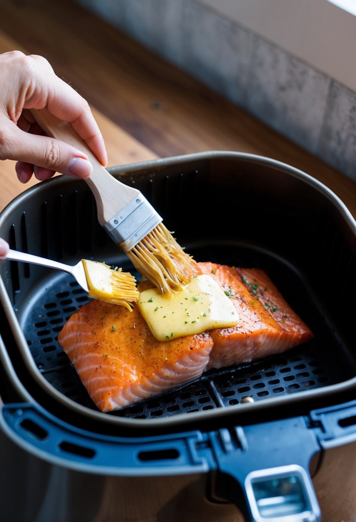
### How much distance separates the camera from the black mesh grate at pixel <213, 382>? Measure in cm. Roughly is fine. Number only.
61

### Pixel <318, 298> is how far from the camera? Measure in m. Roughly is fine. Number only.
0.66

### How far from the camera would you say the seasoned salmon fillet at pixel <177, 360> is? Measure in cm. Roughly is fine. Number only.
58

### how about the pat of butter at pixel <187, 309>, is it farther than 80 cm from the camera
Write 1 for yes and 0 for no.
0

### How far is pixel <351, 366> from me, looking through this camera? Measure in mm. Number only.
618

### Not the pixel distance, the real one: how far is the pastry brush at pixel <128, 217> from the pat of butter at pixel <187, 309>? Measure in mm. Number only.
71

